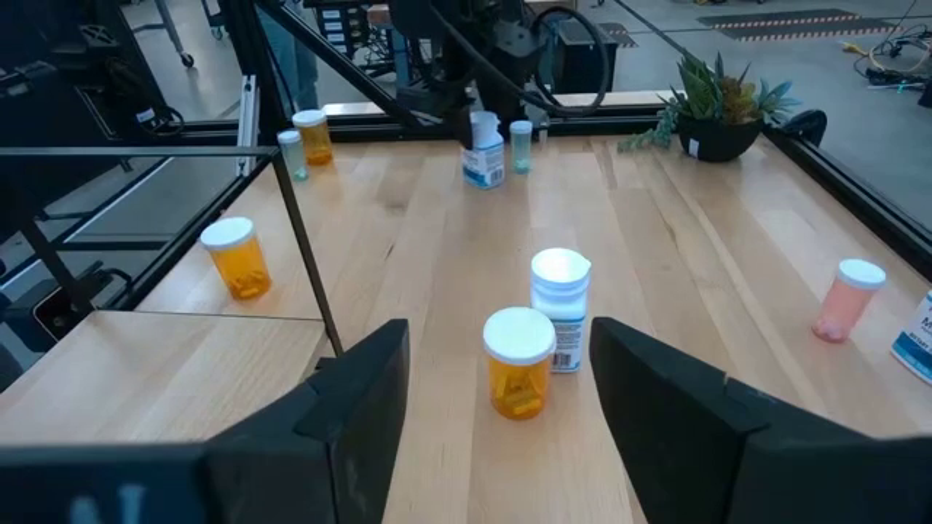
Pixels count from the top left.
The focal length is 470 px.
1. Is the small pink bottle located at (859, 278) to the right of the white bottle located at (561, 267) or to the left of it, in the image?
Right.
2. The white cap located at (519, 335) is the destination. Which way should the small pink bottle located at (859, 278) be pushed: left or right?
Left.
